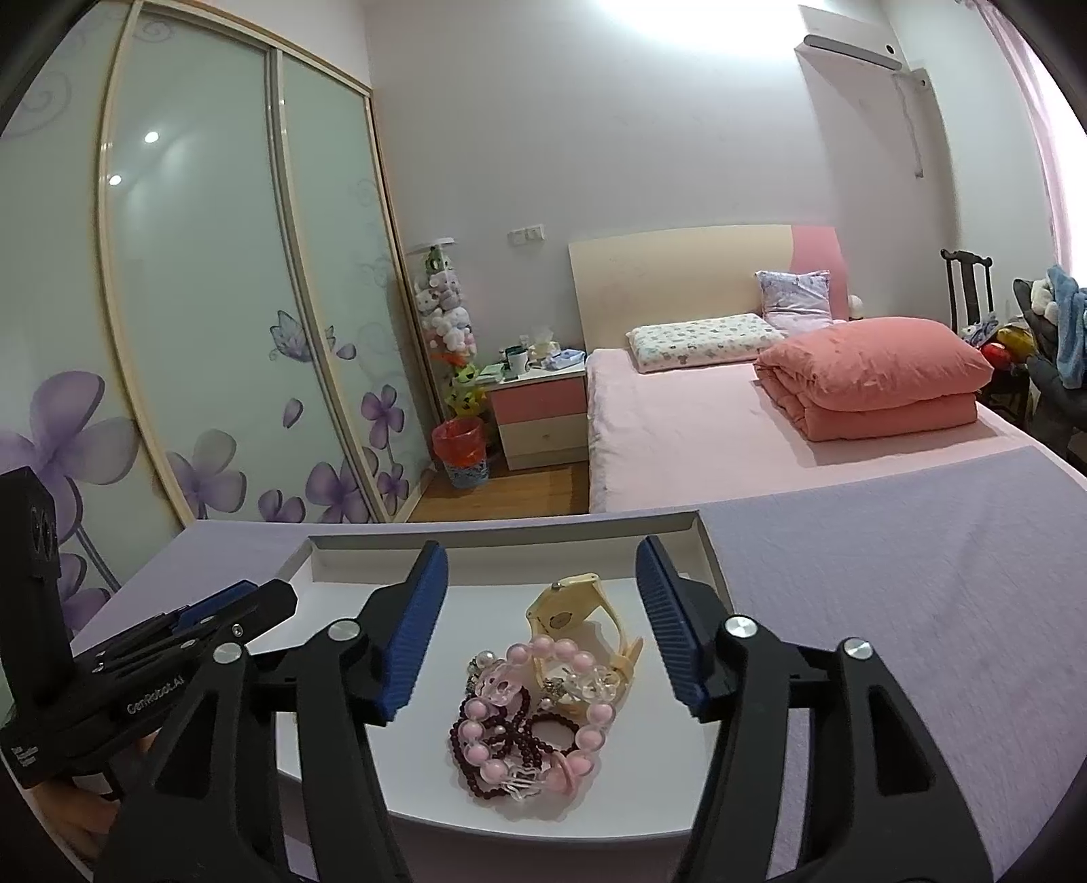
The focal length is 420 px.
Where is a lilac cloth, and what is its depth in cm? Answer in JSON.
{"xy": [884, 581], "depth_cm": 19.7}
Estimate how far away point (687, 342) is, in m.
1.621
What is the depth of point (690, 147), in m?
1.647
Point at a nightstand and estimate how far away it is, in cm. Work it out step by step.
Position in the image: (541, 409)
Endpoints: (535, 369), (548, 464)
Apparent size = √((548 − 535)² + (464 − 369)²) = 96 px
True size ≈ 46.4 cm
Depth = focal length × true size / apparent size = 420 × 46.4 / 96 = 203.0 cm
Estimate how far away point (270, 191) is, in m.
1.065
